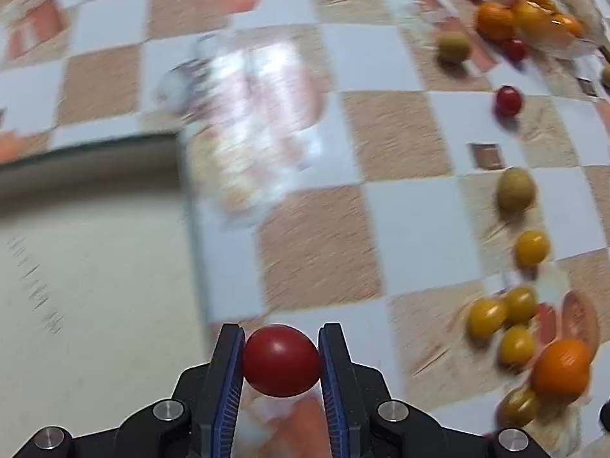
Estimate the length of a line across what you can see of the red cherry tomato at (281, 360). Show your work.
Real size: about 2.3 cm
Opposite edges: (281, 324), (281, 398)
Size in pixels = 398 - 324 = 74 px
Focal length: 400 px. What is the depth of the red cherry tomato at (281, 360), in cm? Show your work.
Depth = focal length * real size / size in pixels = 400 * 2.3 / 74 = 12.4 cm
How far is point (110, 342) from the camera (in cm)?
18.5
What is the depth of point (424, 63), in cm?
26.1
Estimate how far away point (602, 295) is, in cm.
21.3
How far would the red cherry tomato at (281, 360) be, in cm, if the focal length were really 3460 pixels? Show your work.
Depth = focal length * real size / size in pixels = 3460 * 2.3 / 74 = 107.5 cm
